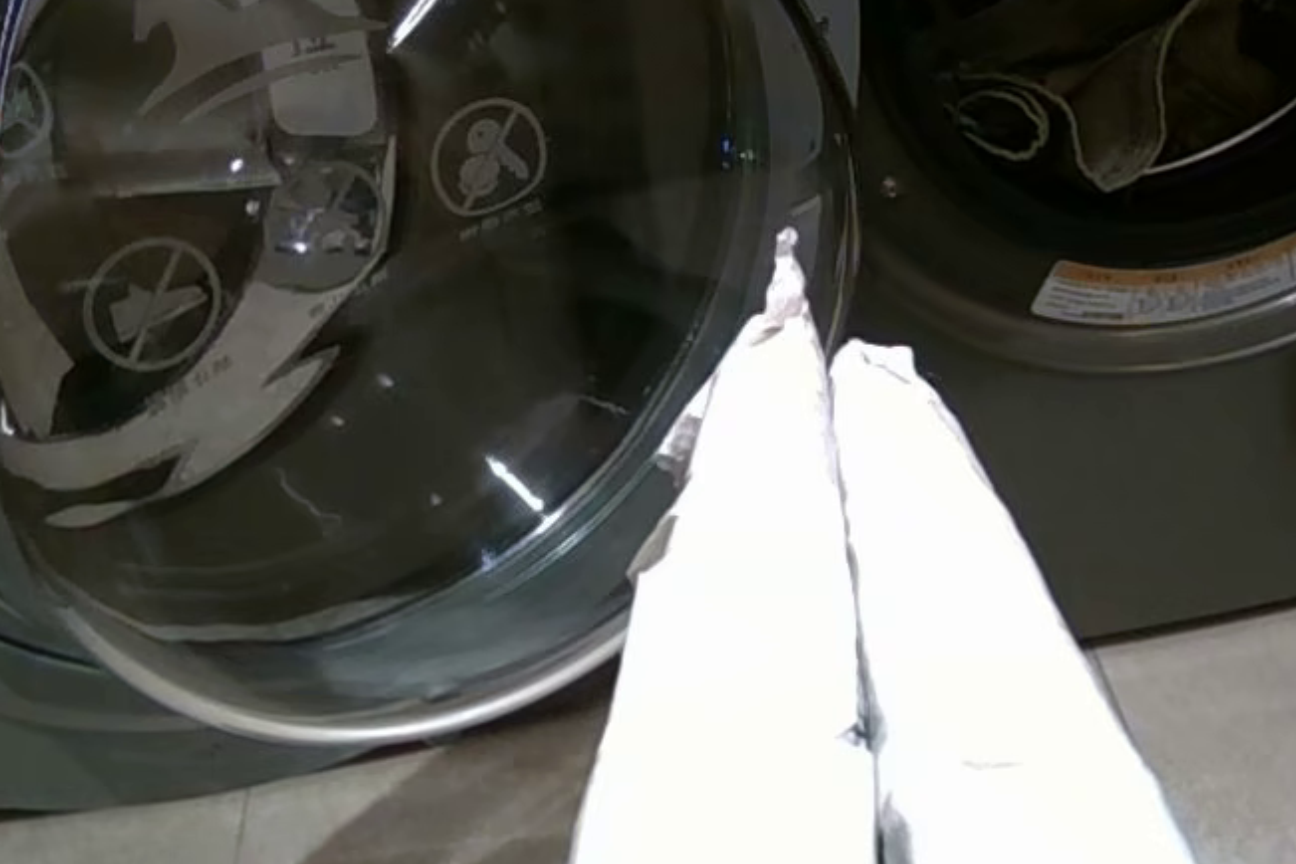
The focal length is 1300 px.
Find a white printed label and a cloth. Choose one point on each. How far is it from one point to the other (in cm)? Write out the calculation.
White printed label: at (1089, 293), depth ~ 84.0 cm
Cloth: at (1107, 78), depth ~ 80.3 cm
Gap in the image plane ~ 13.0 cm
Depth gap = 84.0 - 80.3 = 3.7 cm
Straight-line distance = sqrt(gap in the image plane**2 + depth gap**2) = sqrt(13.0**2 + 3.7**2) = 13.5 cm
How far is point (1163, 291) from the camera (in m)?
0.844
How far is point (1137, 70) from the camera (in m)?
0.807
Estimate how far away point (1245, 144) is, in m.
0.856
